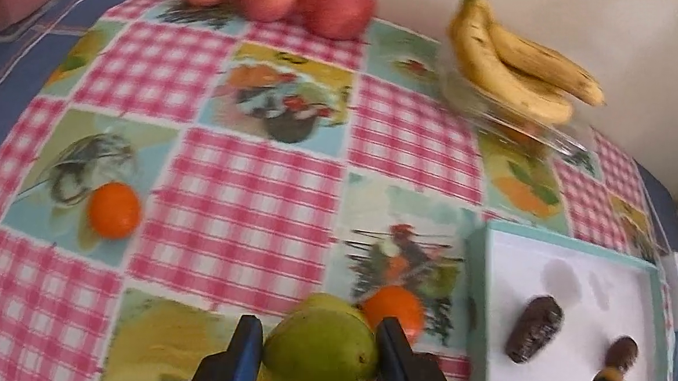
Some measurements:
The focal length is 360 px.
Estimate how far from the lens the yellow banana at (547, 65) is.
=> Around 10.7 in
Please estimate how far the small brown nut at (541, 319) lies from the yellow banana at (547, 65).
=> Around 9.7 in
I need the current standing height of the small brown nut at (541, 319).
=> Around 1.4 in
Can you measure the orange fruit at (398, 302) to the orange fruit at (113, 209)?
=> Around 6.9 in
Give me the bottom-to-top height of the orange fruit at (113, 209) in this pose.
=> Around 1.1 in
